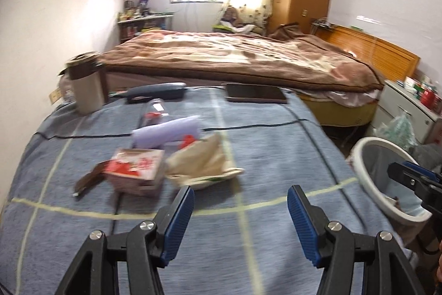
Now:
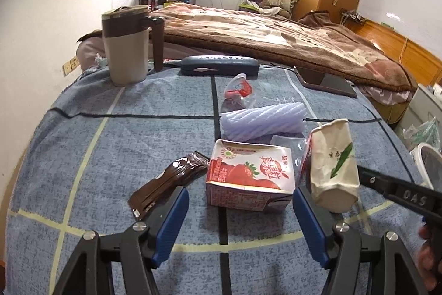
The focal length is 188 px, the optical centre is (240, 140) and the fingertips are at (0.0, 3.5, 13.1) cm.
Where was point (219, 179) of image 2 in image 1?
[110, 170]
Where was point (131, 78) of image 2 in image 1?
[91, 108]
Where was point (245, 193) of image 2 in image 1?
[122, 179]
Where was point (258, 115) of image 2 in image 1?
[154, 129]
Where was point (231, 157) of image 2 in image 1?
[123, 158]
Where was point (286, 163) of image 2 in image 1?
[154, 160]
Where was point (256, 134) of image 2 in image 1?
[156, 143]
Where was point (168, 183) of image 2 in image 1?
[93, 176]
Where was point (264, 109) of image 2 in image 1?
[161, 124]
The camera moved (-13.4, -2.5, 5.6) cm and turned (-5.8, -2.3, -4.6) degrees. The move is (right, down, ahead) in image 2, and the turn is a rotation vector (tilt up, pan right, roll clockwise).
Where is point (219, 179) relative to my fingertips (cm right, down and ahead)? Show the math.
Same point in image 1: (110, 170)
Lens distortion: too large to triangulate
Depth by eye ~ 13.9 cm
Right of the camera = (x - centre x) * depth / focal length = (219 - 240) * 13.9 / 188 = -1.6 cm
Down from the camera = (y - centre y) * depth / focal length = (179 - 140) * 13.9 / 188 = 2.9 cm
Offset = (right, down, depth) - fingertips = (-1.6, 2.9, 13.9) - (0.0, 3.5, 13.1) = (-1.6, -0.6, 0.8) cm
Would the fingertips close on that exact spot? maybe
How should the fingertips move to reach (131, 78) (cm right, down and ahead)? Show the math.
Same point in image 1: (91, 108)
Lens distortion: too large to triangulate
Depth by eye ~ 26.1 cm
Right of the camera ~ -18.1 cm
Down from the camera ~ -10.4 cm
Offset = (right, down, depth) - fingertips = (-18.1, -10.4, 26.1) - (0.0, 3.5, 13.1) = (-18.1, -13.9, 13.0) cm
Would the fingertips close on that exact spot? no
